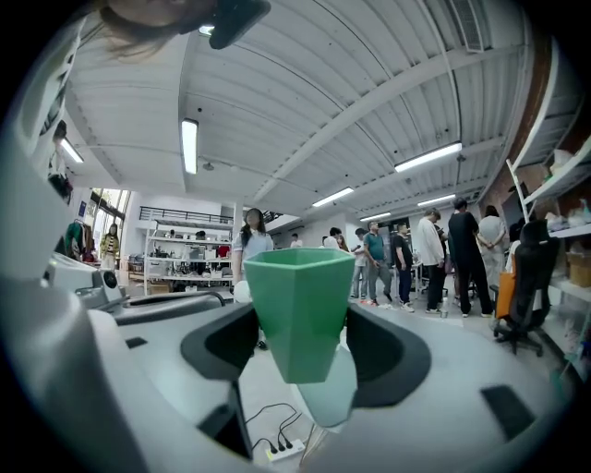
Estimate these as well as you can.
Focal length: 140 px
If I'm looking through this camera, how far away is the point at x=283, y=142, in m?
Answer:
2.211 metres
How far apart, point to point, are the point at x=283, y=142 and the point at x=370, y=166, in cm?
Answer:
201.4 centimetres
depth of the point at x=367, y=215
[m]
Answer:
5.716 metres
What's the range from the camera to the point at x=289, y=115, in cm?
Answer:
167.5 centimetres
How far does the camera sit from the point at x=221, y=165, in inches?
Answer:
105.4 inches
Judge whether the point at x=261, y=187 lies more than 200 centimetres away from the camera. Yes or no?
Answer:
yes
